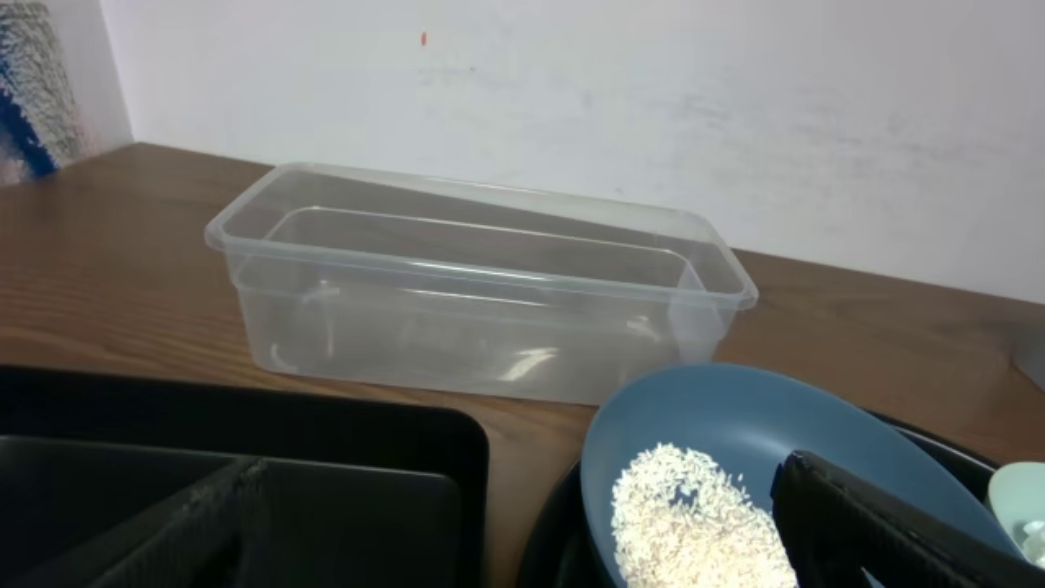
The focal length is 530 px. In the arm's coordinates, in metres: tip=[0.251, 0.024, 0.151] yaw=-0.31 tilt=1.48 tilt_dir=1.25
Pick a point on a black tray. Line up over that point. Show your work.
Black tray: pixel (389, 456)
Going straight down, the gripper lands: below the image
Offset right in the image: about -0.050 m
Offset up in the image: about 0.133 m
Image right, in the arm's axes = (cos(yaw), sin(yaw)) = (cos(-0.31), sin(-0.31)) = (0.952, -0.305)
Image up, in the arm's axes = (-sin(yaw), cos(yaw)) = (0.305, 0.952)
Move = offset right * image right + offset up * image up = -0.050 * (0.952, -0.305) + 0.133 * (0.305, 0.952) = (-0.007, 0.142) m
Target = tip + move = (0.251, 0.024) + (-0.007, 0.142) = (0.244, 0.166) m
Length of the move = sqrt((-0.007)^2 + 0.142^2) = 0.142 m
Lined up before moving (within 0.02 m)? 0.142 >= 0.02, so no
